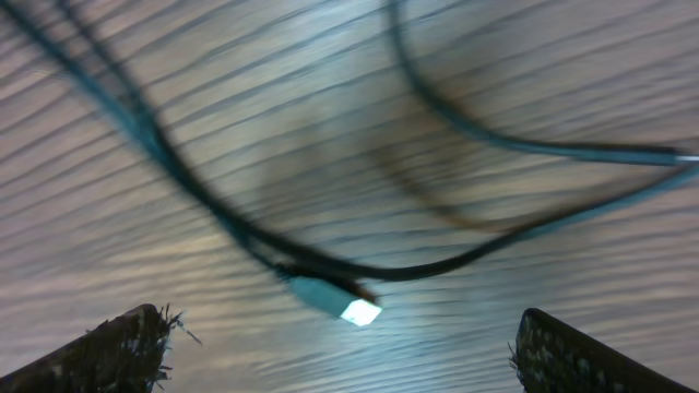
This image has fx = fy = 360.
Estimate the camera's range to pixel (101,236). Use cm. The camera is 16.9 cm from pixel (101,236).
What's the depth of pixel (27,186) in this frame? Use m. It's about 0.165 m away.
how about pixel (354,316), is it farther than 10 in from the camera No.
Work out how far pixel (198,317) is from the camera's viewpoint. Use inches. It's roughly 7.0 in from the lens.
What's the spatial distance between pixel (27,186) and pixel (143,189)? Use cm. Estimated: 6.0 cm.
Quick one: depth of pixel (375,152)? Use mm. Roughly 138 mm.
